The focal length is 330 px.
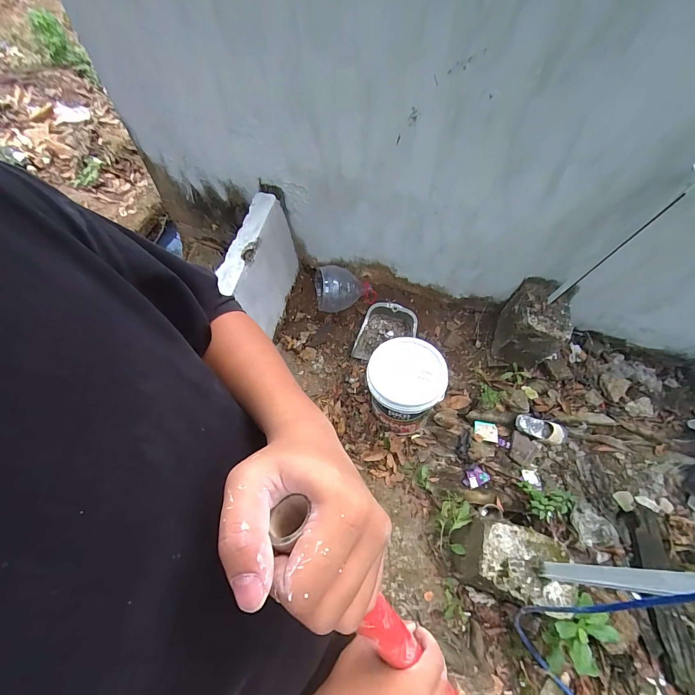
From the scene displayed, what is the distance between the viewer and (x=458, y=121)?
1.037 metres

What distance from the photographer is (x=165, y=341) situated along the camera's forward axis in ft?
0.792

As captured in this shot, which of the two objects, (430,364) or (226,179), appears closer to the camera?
(430,364)

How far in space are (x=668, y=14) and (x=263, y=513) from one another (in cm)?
126.1

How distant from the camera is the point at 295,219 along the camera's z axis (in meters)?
1.644

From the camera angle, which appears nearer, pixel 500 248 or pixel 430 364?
pixel 430 364

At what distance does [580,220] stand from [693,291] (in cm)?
61.7

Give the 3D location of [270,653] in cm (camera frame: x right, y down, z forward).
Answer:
(-5.4, 21.4, 23.0)

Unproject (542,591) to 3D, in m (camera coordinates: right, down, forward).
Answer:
(0.600, 0.753, 1.013)

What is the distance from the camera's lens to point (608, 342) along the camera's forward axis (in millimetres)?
1678

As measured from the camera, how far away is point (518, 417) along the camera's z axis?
151.8 centimetres

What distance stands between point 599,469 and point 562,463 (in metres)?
0.166

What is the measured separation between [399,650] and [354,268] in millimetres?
1701

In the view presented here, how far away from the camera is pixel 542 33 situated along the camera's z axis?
2.649ft

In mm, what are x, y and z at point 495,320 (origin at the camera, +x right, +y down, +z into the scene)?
(782, -142, 1737)

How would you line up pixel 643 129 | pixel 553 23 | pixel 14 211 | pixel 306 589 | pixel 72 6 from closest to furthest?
pixel 306 589, pixel 14 211, pixel 553 23, pixel 643 129, pixel 72 6

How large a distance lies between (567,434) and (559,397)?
17.2 centimetres

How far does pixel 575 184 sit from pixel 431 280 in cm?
72.3

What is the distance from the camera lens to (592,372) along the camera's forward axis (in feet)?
5.272

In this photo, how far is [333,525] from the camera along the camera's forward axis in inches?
6.42

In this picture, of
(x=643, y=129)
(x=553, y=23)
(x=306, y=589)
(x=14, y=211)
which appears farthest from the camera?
(x=643, y=129)

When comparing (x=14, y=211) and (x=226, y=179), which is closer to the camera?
(x=14, y=211)

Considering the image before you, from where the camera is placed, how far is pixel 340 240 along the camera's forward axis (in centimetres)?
169.9
